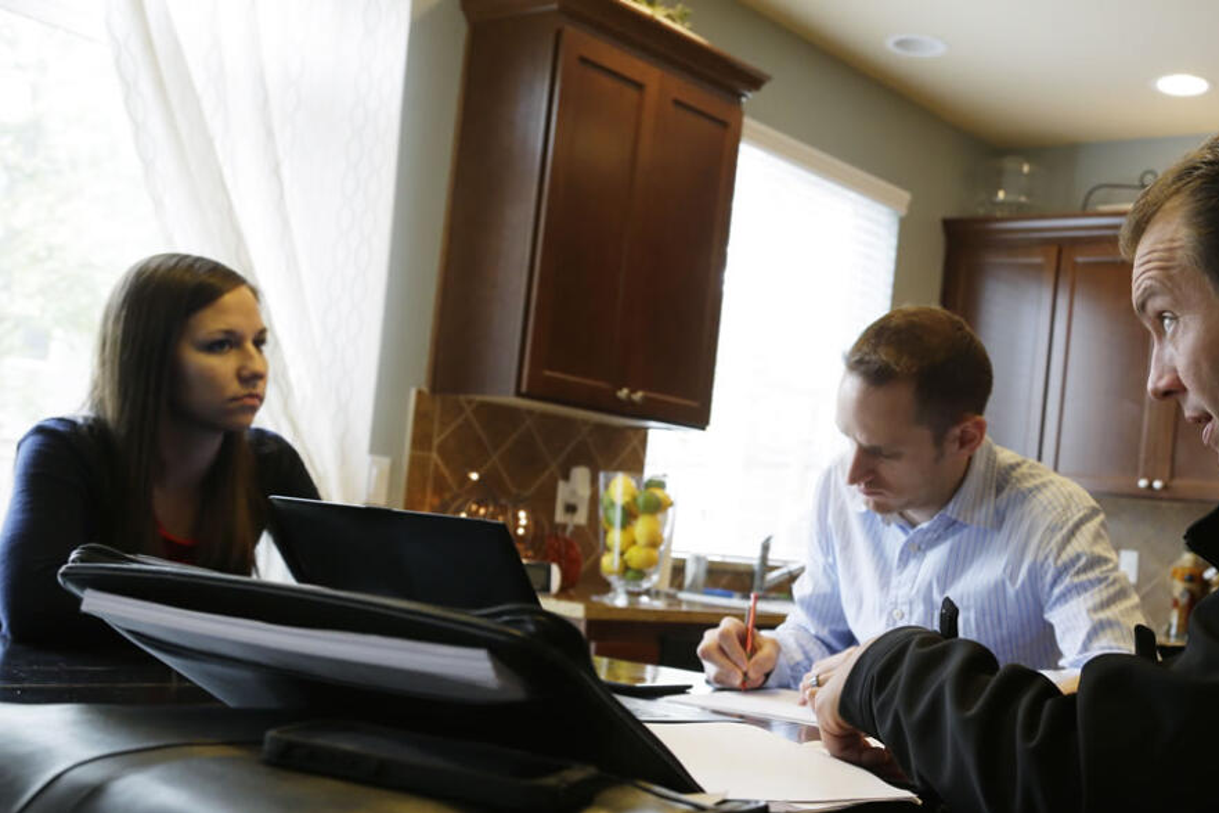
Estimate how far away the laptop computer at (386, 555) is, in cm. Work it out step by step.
Edge pixels: (273, 542), (527, 571)
Physical size ≈ 20.4 cm
Size in the image = sqrt((527 - 273)^2 + (571 - 542)^2) = 256 px
Focal length ≈ 1370 px
Depth = focal length * physical size / size in the image = 1370 * 20.4 / 256 = 109.2 cm
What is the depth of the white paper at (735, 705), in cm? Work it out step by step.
Edge pixels: (672, 698), (815, 716)
Physical size ≈ 16.1 cm
Size in the image = sqrt((815 - 672)^2 + (716 - 698)^2) = 144 px
Depth = focal length * physical size / size in the image = 1370 * 16.1 / 144 = 153.2 cm
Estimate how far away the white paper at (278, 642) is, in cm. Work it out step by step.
Edge pixels: (88, 614), (523, 684)
Physical size ≈ 20.7 cm
Size in the image = sqrt((523 - 88)^2 + (684 - 614)^2) = 441 px
Depth = focal length * physical size / size in the image = 1370 * 20.7 / 441 = 64.3 cm
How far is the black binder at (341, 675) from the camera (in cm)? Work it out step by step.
Edge pixels: (60, 571), (698, 791)
Physical size ≈ 32.4 cm
Size in the image = sqrt((698 - 60)^2 + (791 - 571)^2) = 675 px
Depth = focal length * physical size / size in the image = 1370 * 32.4 / 675 = 65.8 cm
